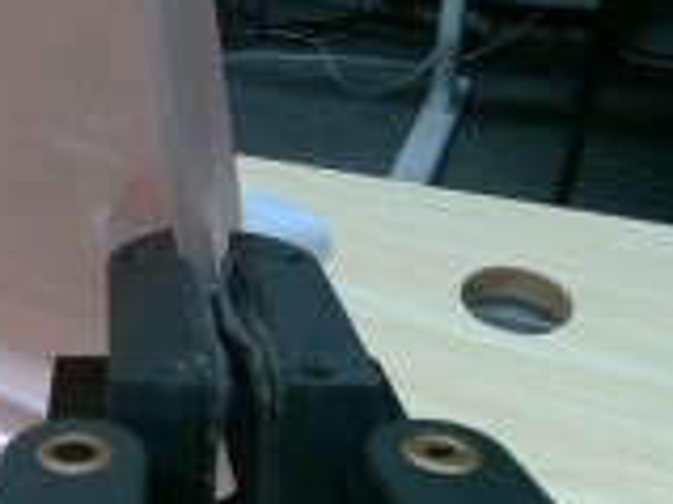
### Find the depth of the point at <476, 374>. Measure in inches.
16.5 in

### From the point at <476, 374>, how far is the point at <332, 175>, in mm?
167 mm

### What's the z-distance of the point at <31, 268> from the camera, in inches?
6.5 in

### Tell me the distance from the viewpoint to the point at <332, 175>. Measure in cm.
54.1 cm

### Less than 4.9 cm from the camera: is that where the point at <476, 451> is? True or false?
False

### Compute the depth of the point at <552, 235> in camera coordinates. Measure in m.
0.507 m

